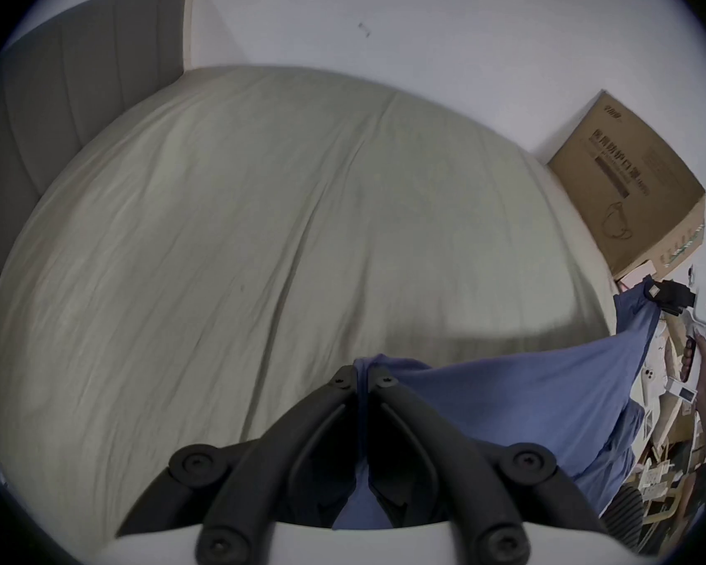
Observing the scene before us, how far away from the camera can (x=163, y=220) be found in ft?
0.624

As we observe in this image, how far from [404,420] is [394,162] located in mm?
345

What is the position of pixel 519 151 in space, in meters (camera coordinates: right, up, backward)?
(0.608, 0.473, -0.629)

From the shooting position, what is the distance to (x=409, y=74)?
540 mm

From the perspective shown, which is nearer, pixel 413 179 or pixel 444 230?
pixel 444 230

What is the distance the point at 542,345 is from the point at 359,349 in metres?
0.243

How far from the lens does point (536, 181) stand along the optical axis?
1.706 ft

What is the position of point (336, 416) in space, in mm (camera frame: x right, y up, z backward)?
(-6, -46, -74)

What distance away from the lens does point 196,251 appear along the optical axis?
0.186m

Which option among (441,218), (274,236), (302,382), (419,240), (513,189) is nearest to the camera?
(302,382)

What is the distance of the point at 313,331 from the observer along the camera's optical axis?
181 millimetres

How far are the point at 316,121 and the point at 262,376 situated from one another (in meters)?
0.389

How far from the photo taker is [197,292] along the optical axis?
0.560ft

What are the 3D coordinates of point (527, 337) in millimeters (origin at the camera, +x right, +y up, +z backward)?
(210, -69, -230)

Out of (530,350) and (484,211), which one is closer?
(530,350)

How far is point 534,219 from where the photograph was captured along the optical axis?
0.377m

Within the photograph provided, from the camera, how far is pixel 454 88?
0.559 m

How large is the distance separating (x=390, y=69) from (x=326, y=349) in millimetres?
815

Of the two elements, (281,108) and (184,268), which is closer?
(184,268)

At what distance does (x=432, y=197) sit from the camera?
30.2 centimetres

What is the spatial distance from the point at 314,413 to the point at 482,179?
47.3cm

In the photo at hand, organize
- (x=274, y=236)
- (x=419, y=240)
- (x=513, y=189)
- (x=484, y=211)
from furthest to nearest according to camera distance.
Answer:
1. (x=513, y=189)
2. (x=484, y=211)
3. (x=419, y=240)
4. (x=274, y=236)

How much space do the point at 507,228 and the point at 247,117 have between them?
18.73 inches
